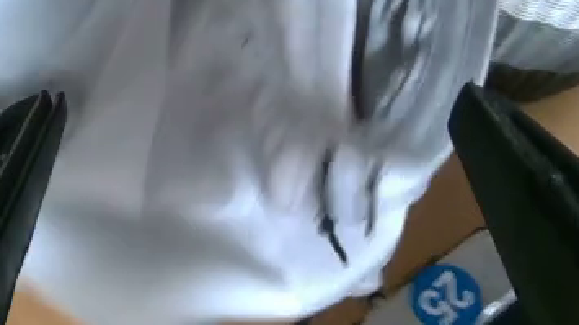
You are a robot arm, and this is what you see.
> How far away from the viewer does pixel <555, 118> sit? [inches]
About 45.5 inches
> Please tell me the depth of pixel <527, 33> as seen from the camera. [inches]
About 37.0 inches
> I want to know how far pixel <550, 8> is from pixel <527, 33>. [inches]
About 3.0 inches
